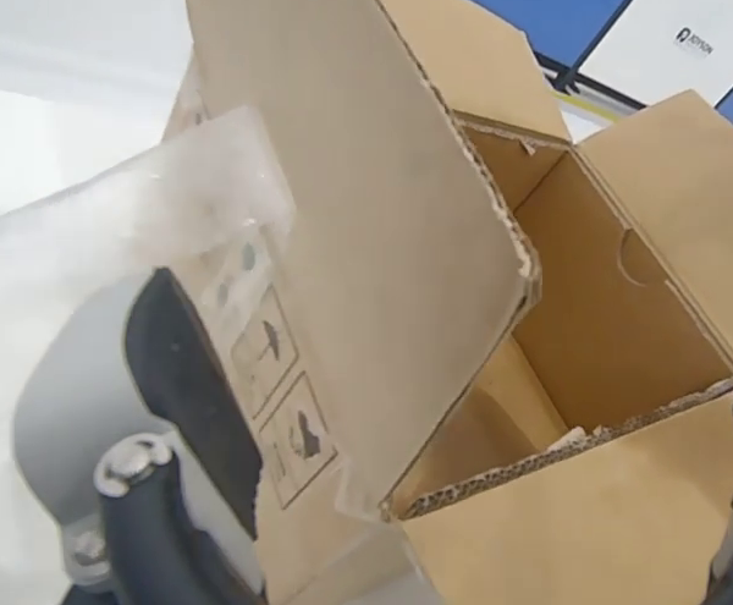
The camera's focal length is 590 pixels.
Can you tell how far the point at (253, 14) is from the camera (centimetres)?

18.9 centimetres

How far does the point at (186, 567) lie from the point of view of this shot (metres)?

0.076 metres

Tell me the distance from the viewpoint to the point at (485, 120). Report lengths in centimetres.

39.6 centimetres

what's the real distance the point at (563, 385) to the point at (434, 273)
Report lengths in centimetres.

38.6 centimetres

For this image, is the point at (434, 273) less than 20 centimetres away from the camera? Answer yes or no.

Yes

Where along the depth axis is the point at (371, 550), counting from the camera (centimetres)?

18.6 centimetres

